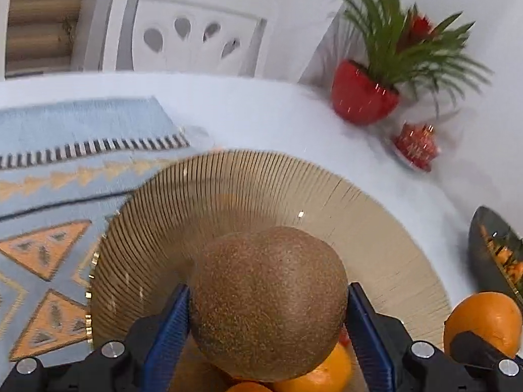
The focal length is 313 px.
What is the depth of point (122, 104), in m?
0.352
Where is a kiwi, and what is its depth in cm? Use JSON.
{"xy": [266, 298], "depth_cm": 8.7}
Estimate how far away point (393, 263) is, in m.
0.271
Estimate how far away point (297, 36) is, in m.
0.650
